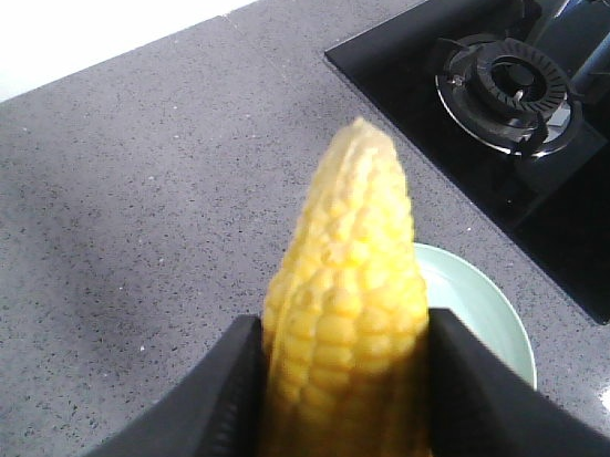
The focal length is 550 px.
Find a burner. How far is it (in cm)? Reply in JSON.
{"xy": [503, 90], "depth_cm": 60.3}
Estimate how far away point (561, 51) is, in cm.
70.4
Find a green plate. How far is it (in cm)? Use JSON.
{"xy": [458, 287], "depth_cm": 48.1}
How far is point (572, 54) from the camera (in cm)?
70.4
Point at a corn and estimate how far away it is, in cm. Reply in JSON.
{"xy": [345, 307], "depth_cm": 9.9}
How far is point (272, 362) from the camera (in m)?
0.106
